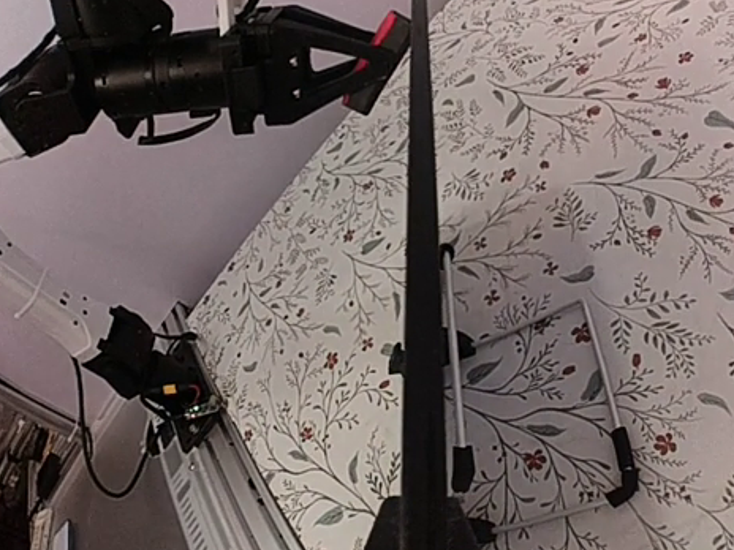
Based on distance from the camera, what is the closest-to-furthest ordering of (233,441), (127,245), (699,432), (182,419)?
(699,432), (233,441), (182,419), (127,245)

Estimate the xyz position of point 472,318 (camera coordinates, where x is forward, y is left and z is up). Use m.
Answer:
(0.438, -0.086, -0.036)

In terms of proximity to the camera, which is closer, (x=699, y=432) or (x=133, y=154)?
(x=699, y=432)

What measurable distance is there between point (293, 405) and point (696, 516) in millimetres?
384

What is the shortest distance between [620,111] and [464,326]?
0.246m

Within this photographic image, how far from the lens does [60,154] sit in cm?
68.8

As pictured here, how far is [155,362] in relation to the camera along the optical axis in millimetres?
628

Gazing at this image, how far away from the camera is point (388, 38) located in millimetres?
316

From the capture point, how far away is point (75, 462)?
83.9 centimetres

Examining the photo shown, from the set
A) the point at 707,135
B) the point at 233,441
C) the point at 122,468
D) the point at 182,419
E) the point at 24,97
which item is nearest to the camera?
the point at 24,97

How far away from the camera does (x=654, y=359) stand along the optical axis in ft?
1.021

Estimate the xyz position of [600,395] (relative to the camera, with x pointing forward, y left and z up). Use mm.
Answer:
(325, -151, -81)

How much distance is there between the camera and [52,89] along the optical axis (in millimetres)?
316

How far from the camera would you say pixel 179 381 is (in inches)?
25.25

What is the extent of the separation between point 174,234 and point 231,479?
42.7 cm

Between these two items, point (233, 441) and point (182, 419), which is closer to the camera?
point (233, 441)

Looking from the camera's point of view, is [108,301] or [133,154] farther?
[108,301]

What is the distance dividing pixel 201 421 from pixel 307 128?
49.3cm

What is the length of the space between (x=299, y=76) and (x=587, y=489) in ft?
1.024

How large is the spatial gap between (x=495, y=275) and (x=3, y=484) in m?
1.349

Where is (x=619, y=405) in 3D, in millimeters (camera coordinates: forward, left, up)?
(312, -159, -86)

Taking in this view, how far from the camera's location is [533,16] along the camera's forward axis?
2.071 ft

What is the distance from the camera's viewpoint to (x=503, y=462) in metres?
0.347
